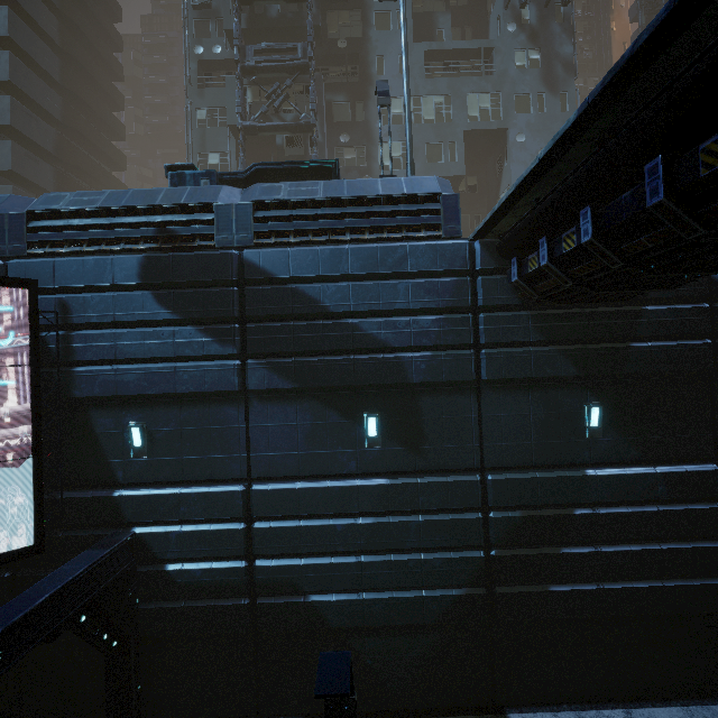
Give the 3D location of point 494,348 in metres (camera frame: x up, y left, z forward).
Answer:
(0.28, -3.50, 9.29)

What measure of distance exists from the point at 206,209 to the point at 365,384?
6.27 metres

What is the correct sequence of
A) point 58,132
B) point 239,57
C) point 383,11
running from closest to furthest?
point 239,57 < point 383,11 < point 58,132

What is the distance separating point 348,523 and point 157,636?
570cm

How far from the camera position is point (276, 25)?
73.0 feet

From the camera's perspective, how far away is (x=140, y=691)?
9133 millimetres

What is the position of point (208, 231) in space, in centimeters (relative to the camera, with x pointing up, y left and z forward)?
(337, 399, 949)

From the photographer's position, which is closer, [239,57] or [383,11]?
[239,57]

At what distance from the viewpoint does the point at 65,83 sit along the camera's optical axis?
1117 inches

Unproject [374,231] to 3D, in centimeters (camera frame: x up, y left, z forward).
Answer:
(345, -41, 973)

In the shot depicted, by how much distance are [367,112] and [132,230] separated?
20.2 meters

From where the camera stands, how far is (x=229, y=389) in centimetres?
907

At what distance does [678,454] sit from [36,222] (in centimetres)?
1785

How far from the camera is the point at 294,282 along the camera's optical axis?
30.6 feet

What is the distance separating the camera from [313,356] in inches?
366

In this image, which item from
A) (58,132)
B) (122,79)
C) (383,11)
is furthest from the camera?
(122,79)

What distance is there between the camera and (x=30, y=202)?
405 inches

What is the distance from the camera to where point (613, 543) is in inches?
359

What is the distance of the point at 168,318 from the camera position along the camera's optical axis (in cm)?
910

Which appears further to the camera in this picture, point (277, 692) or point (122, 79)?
point (122, 79)

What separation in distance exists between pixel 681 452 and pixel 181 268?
44.8ft

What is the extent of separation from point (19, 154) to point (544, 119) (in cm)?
3512

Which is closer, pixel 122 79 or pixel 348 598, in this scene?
pixel 348 598
